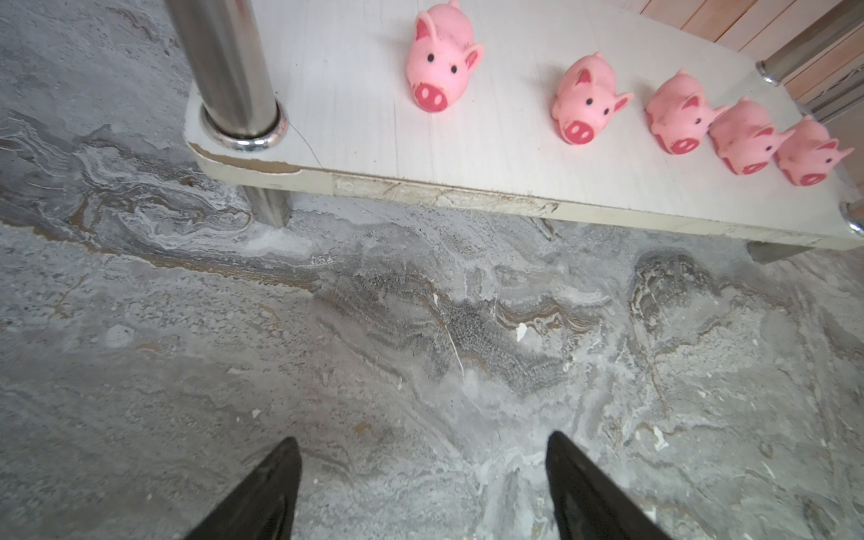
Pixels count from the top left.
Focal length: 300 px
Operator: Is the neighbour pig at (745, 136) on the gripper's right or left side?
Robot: right
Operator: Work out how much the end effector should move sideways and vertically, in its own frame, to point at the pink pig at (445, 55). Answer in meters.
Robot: right by 0.009m and up by 0.109m
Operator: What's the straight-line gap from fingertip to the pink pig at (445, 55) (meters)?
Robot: approximately 0.147m
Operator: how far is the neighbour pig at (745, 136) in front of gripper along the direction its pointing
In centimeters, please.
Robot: approximately 16.2cm
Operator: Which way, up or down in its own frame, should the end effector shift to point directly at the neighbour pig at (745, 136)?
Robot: up
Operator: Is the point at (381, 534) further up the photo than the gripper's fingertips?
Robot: no
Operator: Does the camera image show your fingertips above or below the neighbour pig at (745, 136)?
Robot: below
